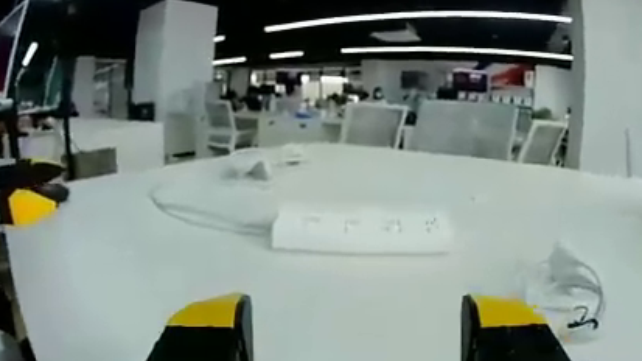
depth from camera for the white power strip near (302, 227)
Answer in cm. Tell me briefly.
Depth: 34.6 centimetres.

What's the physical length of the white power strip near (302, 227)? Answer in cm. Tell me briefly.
It comes to about 19.7 centimetres.

